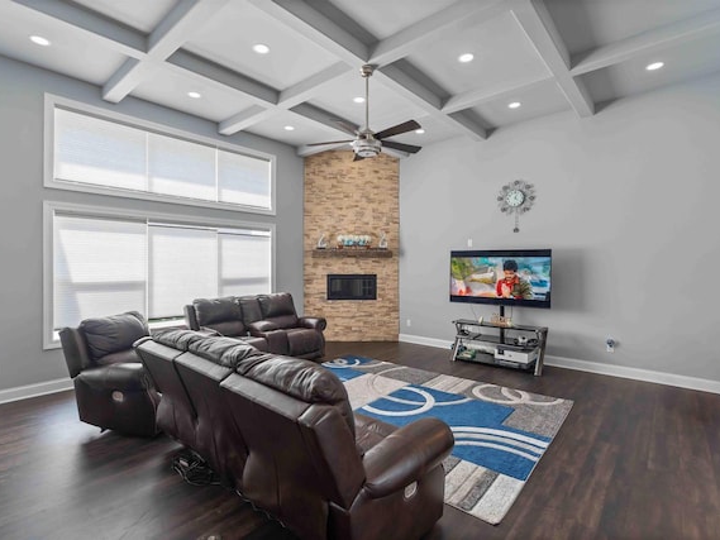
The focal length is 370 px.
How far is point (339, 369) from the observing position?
16.4 feet

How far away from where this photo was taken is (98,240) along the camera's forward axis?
14.9 feet

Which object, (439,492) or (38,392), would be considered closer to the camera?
(439,492)

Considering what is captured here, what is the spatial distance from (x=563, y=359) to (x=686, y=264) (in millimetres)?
1822

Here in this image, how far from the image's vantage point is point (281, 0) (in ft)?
9.50

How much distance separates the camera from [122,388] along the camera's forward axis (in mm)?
2919

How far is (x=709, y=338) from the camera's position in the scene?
4309mm

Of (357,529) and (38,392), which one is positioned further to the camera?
(38,392)

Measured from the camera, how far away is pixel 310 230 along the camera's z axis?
7.06 metres

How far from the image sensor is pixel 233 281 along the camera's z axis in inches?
241

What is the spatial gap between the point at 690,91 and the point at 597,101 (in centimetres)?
91

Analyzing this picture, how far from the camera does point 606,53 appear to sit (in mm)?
3655

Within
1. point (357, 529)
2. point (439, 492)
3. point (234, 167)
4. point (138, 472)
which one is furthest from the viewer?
point (234, 167)

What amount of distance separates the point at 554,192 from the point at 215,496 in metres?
5.38

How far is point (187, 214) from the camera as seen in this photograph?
214 inches

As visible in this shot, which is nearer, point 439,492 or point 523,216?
point 439,492

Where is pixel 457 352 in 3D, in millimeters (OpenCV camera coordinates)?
(1439, 1220, 5573)

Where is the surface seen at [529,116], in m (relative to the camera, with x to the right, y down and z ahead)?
(2.46, -2.22, 5.49)

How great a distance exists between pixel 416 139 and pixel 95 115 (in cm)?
462

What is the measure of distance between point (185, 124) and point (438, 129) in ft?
12.6

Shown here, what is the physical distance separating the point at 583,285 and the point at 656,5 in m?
3.16

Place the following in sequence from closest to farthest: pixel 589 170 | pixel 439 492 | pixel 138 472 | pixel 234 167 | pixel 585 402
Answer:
pixel 439 492, pixel 138 472, pixel 585 402, pixel 589 170, pixel 234 167

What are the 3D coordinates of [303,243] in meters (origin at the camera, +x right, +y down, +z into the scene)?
(-1.09, -0.50, 7.09)
